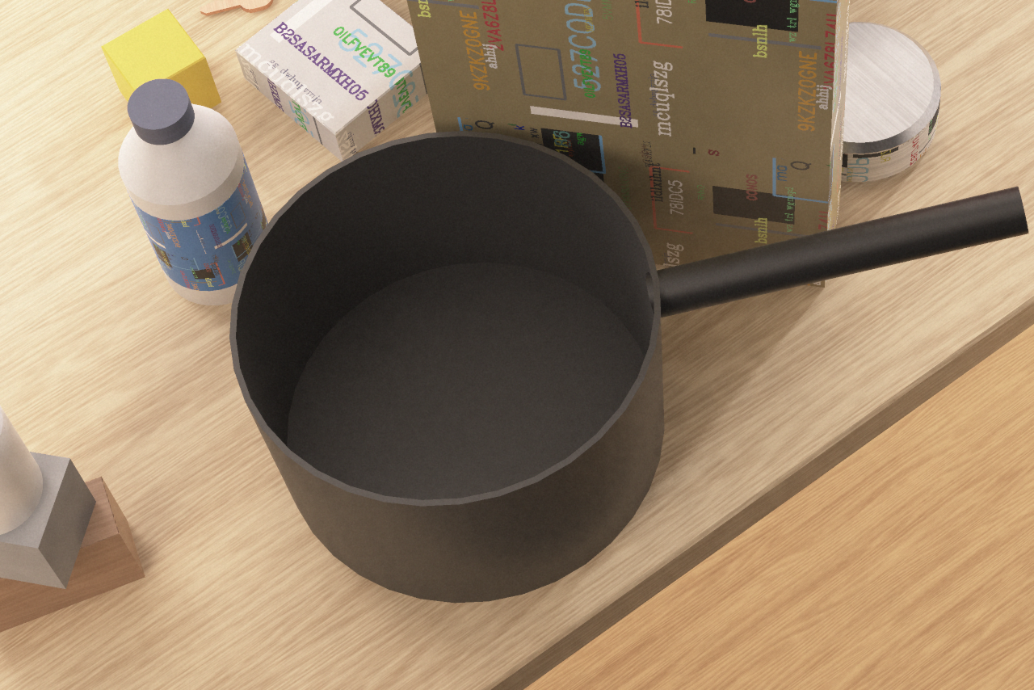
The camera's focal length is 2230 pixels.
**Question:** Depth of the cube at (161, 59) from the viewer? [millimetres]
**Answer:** 1205 mm.

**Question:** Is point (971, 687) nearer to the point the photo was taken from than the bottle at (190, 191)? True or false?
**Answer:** False.

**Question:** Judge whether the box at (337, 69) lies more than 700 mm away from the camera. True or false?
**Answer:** True.

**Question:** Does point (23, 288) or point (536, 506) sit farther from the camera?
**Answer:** Point (23, 288).

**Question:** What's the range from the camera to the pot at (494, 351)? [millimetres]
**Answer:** 1139 mm.

